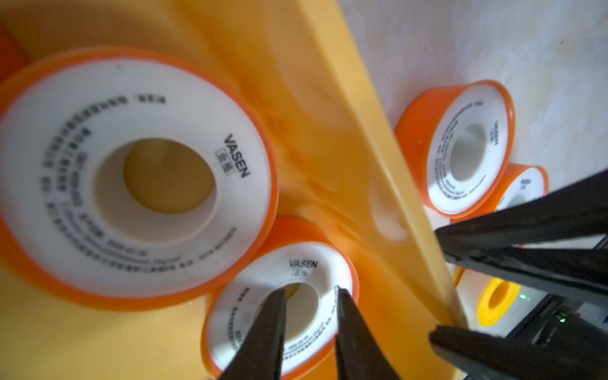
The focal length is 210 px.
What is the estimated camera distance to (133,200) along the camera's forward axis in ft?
0.254

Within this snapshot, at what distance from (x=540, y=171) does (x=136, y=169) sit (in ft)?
0.769

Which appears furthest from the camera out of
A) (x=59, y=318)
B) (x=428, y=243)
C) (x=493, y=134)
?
(x=493, y=134)

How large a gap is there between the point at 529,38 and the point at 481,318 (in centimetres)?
20.1

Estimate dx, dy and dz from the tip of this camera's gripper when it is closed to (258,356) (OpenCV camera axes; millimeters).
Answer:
(-14, -4, -35)

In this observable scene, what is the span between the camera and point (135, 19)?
0.221ft

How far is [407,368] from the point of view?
103 millimetres

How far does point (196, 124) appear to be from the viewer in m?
0.061

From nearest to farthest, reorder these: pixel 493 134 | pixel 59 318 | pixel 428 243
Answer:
pixel 428 243 → pixel 59 318 → pixel 493 134

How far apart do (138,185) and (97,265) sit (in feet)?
0.092

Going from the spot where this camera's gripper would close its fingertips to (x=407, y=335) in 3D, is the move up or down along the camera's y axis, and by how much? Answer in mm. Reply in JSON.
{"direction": "down", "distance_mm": 19}

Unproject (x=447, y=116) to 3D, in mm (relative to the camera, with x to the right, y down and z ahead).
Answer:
(67, -30, 101)

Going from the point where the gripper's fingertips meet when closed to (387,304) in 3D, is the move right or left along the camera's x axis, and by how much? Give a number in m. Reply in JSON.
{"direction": "right", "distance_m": 0.042}

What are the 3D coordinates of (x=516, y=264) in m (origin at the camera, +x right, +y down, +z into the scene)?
(0.086, 0.031, 0.087)

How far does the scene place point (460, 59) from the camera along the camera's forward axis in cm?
12.0

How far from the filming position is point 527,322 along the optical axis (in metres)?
0.295

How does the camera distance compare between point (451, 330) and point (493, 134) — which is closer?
point (451, 330)

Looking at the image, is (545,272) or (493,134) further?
(493,134)

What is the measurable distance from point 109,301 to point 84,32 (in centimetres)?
7.5

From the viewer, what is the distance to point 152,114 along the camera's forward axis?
0.057 metres

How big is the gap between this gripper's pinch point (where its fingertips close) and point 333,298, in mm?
13

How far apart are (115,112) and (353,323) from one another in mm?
91

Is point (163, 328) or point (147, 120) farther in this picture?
point (163, 328)

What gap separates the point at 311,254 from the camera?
8.9 centimetres

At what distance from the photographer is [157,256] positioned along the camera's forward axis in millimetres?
67

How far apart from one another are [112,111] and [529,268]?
0.150 metres

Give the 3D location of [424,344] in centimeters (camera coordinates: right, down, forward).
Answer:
(5.3, 6.8, 9.6)
